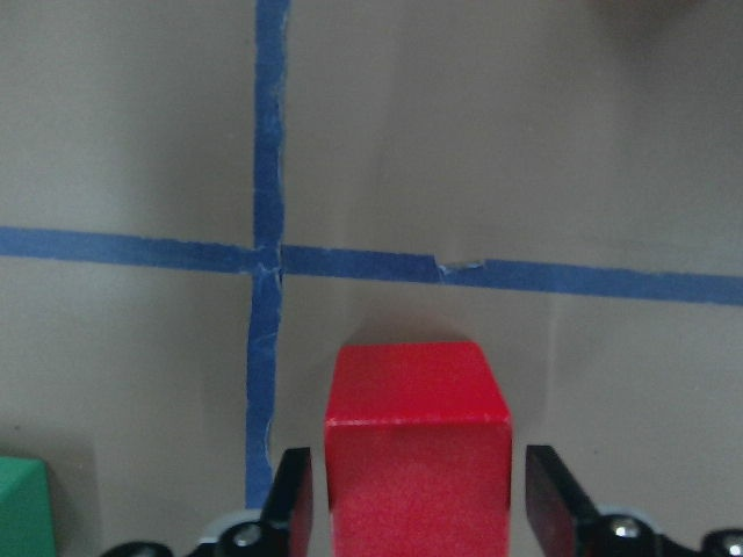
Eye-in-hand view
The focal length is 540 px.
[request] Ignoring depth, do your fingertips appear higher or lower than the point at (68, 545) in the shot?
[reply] The fingertips are higher in the shot.
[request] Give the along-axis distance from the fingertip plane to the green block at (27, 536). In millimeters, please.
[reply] About 24 millimeters.
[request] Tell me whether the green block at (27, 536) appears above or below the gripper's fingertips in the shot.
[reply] In the shot, the green block at (27, 536) is below the gripper's fingertips.
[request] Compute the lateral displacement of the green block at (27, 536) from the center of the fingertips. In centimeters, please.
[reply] Close to 13.6 centimeters to the left.
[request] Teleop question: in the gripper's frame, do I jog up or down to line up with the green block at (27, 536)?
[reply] The gripper should go down.
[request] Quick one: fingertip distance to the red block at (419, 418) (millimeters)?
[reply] My estimate: 32 millimeters.
